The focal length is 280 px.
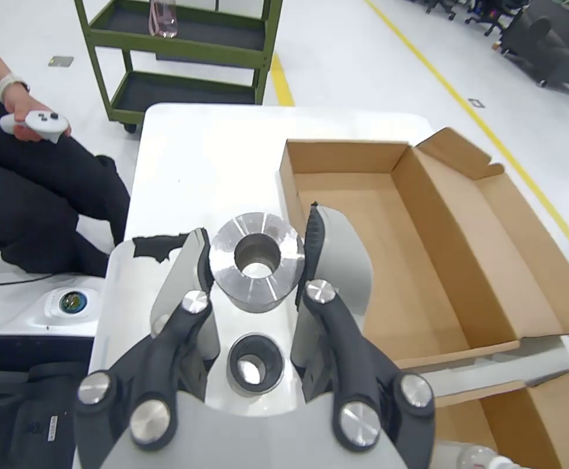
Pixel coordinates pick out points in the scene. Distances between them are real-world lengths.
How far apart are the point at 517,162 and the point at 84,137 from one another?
237.7 centimetres

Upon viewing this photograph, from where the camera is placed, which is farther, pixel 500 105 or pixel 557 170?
pixel 500 105

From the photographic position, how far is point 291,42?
1991 millimetres

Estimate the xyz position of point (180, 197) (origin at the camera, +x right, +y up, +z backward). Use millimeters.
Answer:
(-159, 55, -411)

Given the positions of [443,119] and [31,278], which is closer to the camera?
[31,278]

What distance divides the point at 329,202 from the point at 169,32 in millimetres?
1041

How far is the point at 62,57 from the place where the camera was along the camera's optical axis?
1446 millimetres

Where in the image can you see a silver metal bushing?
(258, 260)

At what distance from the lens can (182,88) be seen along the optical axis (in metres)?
1.308

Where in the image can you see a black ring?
[251, 362]

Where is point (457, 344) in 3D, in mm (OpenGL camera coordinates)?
(216, -139, -355)

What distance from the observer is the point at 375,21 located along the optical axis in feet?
8.257

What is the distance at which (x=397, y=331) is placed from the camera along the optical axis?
1.153 ft

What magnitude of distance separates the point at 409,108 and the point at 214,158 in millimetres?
1741

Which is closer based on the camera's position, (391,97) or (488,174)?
(488,174)

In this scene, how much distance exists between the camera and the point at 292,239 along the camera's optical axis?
0.378ft

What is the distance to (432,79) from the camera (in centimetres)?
208.3

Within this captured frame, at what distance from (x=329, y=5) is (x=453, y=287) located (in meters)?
3.105

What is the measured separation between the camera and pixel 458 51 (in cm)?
253.0
